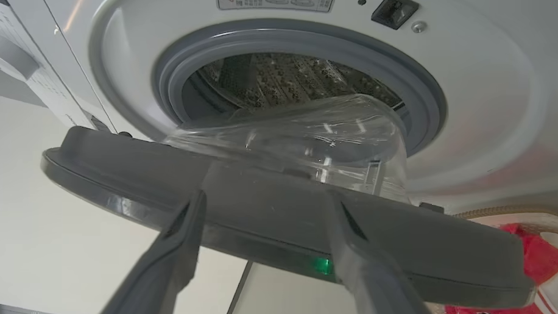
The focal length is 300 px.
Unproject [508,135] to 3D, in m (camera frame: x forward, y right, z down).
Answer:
(0.310, 0.227, -0.022)

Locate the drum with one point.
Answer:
(286, 75)

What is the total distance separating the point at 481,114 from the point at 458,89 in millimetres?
51

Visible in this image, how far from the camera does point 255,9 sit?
0.660ft

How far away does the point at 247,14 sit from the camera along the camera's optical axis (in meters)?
0.208

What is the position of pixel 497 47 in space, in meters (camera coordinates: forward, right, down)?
(0.201, 0.143, -0.072)

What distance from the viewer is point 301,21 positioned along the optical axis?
0.209 metres

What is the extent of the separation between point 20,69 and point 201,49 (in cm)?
20.4

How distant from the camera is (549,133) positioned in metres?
0.274

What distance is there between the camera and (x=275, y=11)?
0.201 m

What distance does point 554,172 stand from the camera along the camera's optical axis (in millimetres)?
354

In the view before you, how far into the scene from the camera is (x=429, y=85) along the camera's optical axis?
257 millimetres

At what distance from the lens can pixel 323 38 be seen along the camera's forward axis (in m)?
0.217

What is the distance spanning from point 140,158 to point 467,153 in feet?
1.205

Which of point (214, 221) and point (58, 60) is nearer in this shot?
point (214, 221)

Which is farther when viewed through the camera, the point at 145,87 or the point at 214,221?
the point at 145,87

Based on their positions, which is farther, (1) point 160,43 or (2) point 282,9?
(1) point 160,43

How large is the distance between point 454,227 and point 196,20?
211 mm
